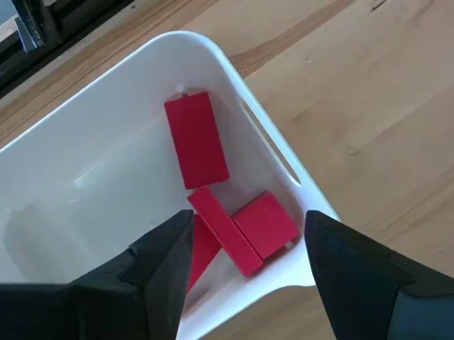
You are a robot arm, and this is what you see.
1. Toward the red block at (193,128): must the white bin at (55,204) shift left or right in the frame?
right
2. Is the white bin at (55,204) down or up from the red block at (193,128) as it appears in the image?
down
